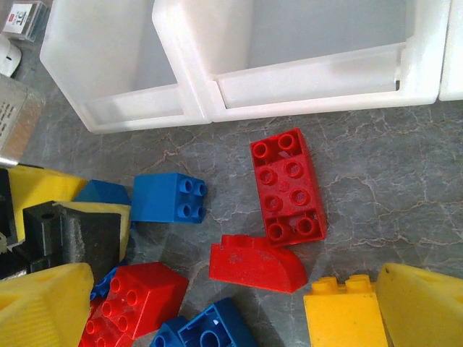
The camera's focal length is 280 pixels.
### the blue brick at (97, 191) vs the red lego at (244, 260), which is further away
The blue brick

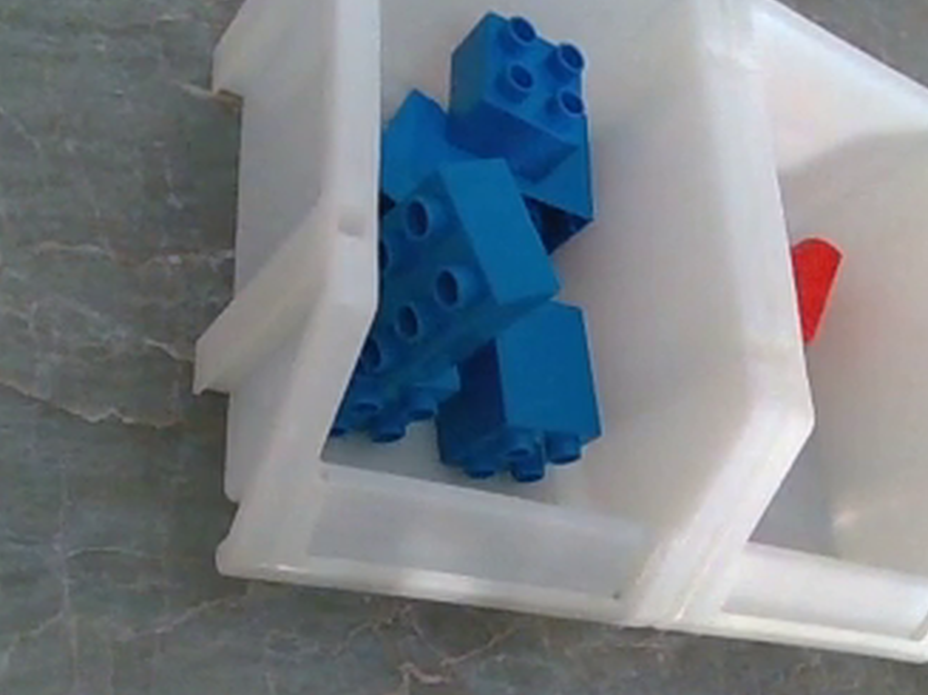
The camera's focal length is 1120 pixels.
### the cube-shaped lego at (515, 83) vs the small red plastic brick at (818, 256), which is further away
The small red plastic brick

